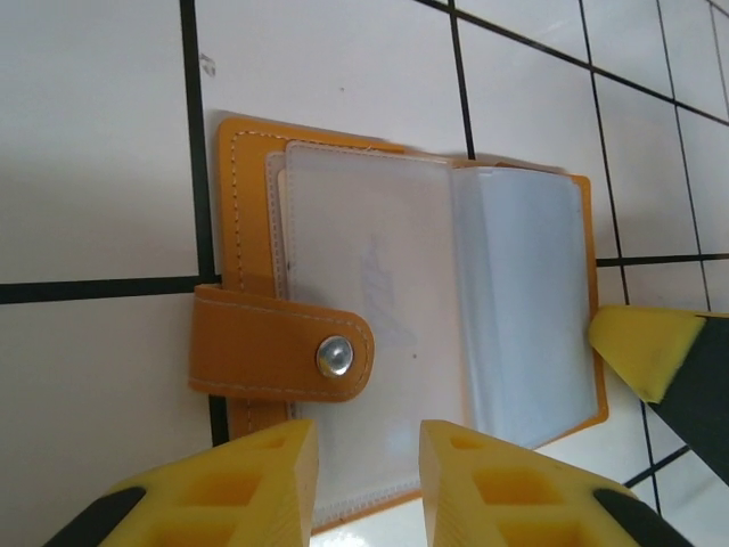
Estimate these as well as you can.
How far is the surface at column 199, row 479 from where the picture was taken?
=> Around 7.0 centimeters.
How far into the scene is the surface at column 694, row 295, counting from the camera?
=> The surface at column 694, row 295 sits about 26.3 centimeters away.
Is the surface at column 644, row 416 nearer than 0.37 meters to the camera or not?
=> Yep
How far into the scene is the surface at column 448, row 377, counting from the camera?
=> 13.4 centimeters, roughly.
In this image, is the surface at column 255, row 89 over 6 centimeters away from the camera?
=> Yep
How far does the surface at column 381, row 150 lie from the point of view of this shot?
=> Looks like 14.0 centimeters.
